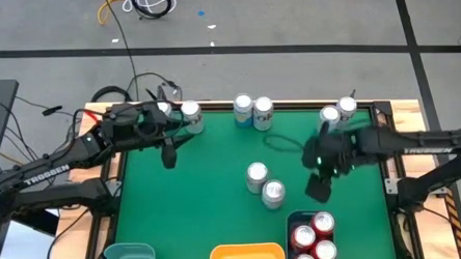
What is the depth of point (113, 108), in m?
0.742
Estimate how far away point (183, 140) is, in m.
0.866
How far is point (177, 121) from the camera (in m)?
0.885
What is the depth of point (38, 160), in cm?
72.1
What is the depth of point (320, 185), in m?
0.806
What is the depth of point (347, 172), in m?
0.785
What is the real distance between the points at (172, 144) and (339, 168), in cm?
40.8
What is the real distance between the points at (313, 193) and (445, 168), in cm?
32.0
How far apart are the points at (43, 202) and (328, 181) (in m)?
0.699
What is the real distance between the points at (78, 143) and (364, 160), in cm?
63.1
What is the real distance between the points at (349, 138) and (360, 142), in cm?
4.0
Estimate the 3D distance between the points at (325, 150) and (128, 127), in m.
0.442
